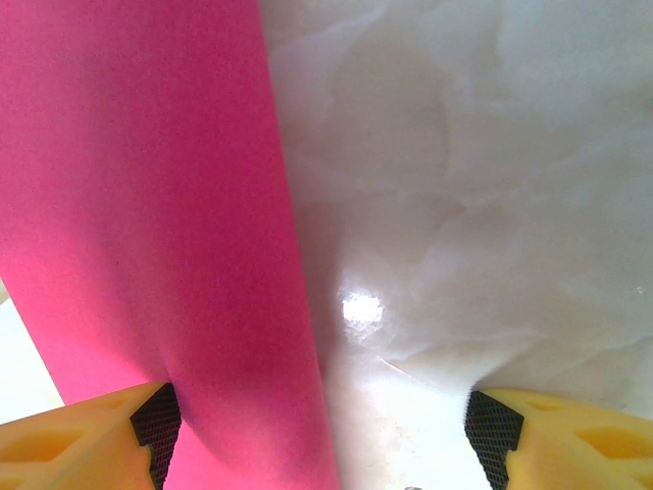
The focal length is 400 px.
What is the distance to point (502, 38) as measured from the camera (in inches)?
2.37

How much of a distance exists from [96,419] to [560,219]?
90 millimetres

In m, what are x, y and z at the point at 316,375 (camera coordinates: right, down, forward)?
(-0.002, 0.029, 0.094)

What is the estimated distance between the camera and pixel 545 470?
0.068 m

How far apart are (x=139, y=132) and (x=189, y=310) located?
0.037 m

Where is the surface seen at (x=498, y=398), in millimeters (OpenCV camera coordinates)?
(36, 31, 84)

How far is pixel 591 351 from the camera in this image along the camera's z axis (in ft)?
0.258

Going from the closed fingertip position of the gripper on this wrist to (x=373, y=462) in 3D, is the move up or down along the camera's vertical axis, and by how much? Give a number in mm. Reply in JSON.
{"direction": "down", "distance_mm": 20}

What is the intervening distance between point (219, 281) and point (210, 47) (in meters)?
0.042

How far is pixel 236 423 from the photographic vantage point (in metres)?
0.093

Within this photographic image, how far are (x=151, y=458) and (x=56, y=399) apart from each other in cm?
6.0

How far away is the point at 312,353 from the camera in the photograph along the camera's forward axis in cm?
9.2

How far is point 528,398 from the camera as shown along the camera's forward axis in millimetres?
80

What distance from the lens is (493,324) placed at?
3.17 inches

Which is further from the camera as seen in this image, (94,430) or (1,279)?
(1,279)

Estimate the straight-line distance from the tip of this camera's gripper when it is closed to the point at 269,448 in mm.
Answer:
19

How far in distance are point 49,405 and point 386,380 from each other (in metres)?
0.106

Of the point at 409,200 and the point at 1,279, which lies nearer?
the point at 409,200

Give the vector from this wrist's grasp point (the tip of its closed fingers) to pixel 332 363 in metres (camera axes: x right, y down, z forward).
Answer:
(0.001, -0.009, 0.000)

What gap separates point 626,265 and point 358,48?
0.060m

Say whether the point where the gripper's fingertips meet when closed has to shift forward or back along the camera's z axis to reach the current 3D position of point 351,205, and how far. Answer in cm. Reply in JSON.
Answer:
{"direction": "back", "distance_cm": 1.7}

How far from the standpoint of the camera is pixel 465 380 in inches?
3.44

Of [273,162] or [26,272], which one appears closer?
[273,162]

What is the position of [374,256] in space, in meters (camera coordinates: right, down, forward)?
(0.010, 0.001, 0.080)

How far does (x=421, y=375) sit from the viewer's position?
0.293 feet
